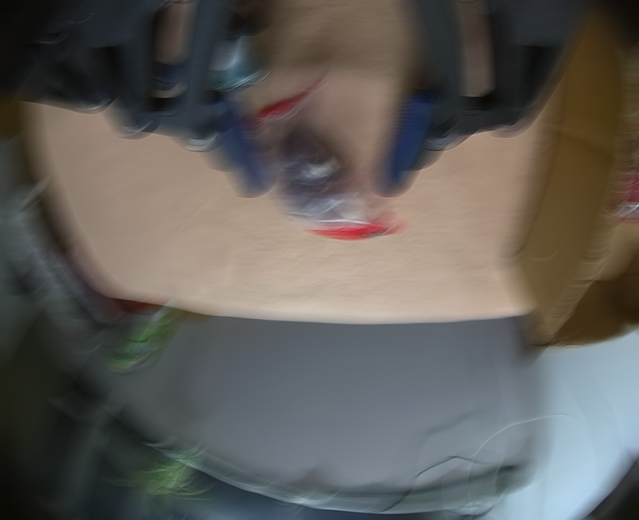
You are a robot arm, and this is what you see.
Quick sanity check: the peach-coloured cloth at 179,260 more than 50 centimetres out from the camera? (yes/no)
No
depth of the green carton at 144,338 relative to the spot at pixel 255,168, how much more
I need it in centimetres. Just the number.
51.4
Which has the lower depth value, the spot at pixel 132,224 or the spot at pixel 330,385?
spot at pixel 132,224
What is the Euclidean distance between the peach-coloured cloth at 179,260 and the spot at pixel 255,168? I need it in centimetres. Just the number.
14.4
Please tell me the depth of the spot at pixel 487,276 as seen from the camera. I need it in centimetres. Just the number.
14.1
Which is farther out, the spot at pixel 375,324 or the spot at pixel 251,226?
spot at pixel 375,324
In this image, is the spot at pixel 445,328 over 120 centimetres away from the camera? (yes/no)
No
